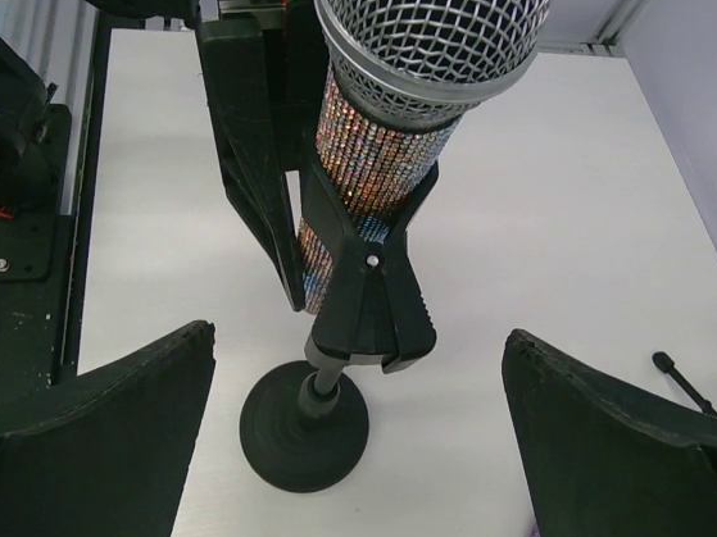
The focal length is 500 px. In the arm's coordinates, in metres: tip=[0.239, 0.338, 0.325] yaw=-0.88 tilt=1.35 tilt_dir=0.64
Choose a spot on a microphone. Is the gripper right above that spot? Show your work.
Microphone: pixel (427, 44)
Spot straight below the gripper: (353, 342)
Error right in the picture ≈ 0.001 m
Error up in the picture ≈ 0.038 m
Picture right, in the arm's axes = (cos(yaw), sin(yaw)) = (cos(-0.88), sin(-0.88)) = (0.637, -0.771)
Picture up, in the arm's axes = (-sin(yaw), cos(yaw)) = (0.771, 0.637)
Move = error right × picture right + error up × picture up = 0.001 × (0.637, -0.771) + 0.038 × (0.771, 0.637) = (0.030, 0.023) m
Goal = tip + move = (0.239, 0.338) + (0.030, 0.023) = (0.269, 0.361) m
Distance to move = √(0.030² + 0.023²) = 0.038 m
Lined up (within 0.02 m)? 0.038 ≥ 0.02, so no
